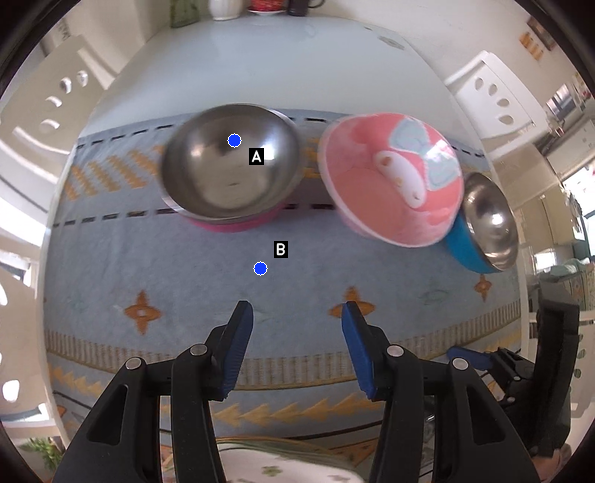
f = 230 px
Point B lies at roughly 198 mm from the camera.
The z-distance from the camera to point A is 181 mm.
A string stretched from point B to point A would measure 116 mm.
